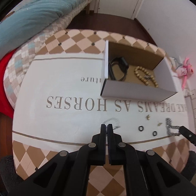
depth from camera for the open cardboard box near (133, 92)
I need it in mm. A rough figure will do. Answer in JSON. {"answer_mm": 181}
depth from camera for the point at (87, 114)
I need it in mm. A rough figure will do. Answer in JSON. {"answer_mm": 195}
depth from camera for the point at (154, 129)
I need it in mm. A rough figure will do. Answer in JSON. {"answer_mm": 194}
depth from camera for the point at (177, 113)
I need it in mm. A rough figure will do. Answer in JSON. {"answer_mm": 217}
